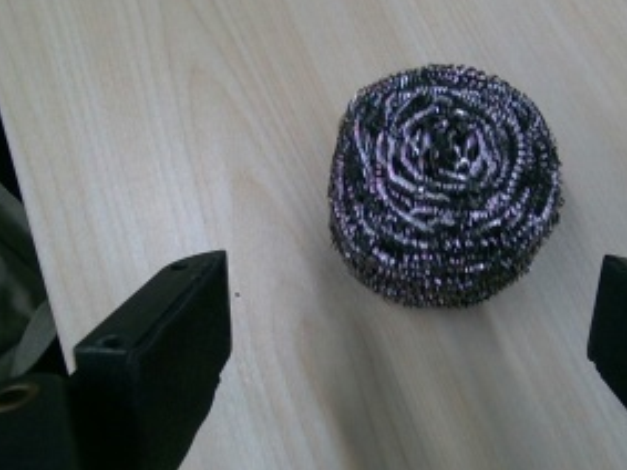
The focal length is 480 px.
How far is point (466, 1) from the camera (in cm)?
16.3
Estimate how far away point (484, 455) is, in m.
0.132
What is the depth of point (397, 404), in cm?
13.6
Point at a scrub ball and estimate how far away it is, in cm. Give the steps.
Position in the image: (446, 182)
Opposite edges: (331, 186), (559, 186)
Span in the image = 559 - 331 = 228 px
Actual span: about 5.3 cm
Depth = focal length * actual span / span in the image = 480 * 5.3 / 228 = 11.2 cm
